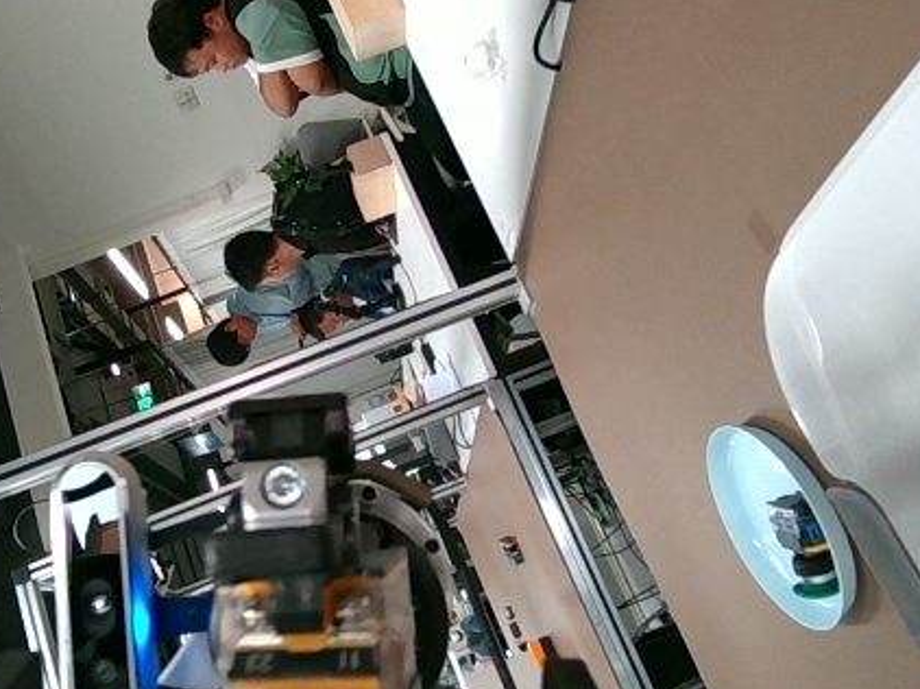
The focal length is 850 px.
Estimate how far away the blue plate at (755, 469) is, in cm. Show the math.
Real size ≈ 18.0 cm
Edges: (730, 425), (835, 623)
Size in the image = √((835 − 730)² + (623 − 425)²) = 224 px
Depth = focal length × real size / size in the image = 850 × 18.0 / 224 = 68.3 cm
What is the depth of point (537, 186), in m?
1.07
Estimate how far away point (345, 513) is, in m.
0.22
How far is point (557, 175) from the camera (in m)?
0.99
